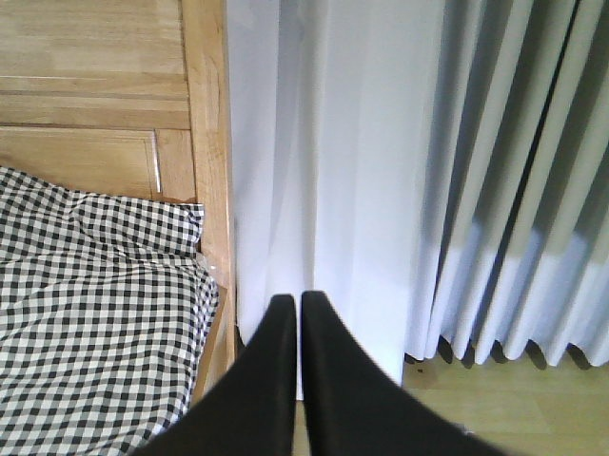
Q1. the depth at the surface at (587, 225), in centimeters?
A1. About 118 centimeters

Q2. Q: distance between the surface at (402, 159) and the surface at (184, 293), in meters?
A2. About 0.51 meters

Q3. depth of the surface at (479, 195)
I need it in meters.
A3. About 1.11 meters

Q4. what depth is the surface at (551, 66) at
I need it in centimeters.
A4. About 97 centimeters

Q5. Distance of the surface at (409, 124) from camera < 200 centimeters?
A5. Yes

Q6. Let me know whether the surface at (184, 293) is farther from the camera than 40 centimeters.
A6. Yes

